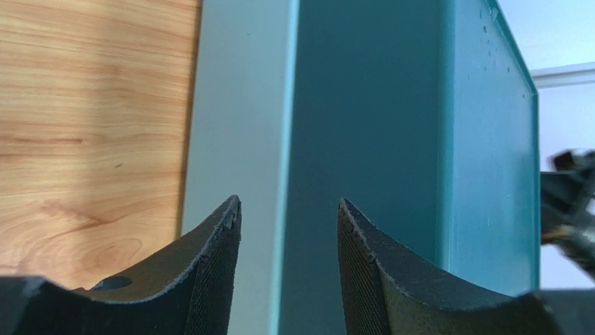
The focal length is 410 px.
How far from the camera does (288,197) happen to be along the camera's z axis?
0.668ft

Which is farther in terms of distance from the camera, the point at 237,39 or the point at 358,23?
the point at 237,39

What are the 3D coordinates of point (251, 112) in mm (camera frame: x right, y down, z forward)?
(-26, -31, 225)

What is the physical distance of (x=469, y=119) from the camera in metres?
0.185

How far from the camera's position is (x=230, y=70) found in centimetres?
23.8

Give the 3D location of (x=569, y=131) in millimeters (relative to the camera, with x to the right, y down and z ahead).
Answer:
(451, -61, 677)

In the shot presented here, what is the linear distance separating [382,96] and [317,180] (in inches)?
1.93

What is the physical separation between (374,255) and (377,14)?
13.0 cm

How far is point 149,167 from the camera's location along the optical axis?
0.238 m

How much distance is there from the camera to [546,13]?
40.7 cm

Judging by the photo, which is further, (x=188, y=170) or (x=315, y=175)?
(x=188, y=170)

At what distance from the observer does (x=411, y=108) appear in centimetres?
17.1

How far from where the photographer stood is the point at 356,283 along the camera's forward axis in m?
0.098

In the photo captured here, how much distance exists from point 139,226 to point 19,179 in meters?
0.067

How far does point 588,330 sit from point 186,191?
24.0 cm

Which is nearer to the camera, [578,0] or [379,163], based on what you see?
[379,163]

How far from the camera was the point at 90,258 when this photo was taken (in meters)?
0.209

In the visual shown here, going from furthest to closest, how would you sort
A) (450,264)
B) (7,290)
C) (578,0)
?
(578,0) → (450,264) → (7,290)

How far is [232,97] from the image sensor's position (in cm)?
23.5

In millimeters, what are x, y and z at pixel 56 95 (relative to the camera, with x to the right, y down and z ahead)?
(-118, -35, 195)

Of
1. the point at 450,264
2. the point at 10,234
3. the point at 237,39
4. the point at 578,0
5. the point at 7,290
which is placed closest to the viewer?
the point at 7,290

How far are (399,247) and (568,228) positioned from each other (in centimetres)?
45.0

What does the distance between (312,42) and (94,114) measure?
12.0 cm
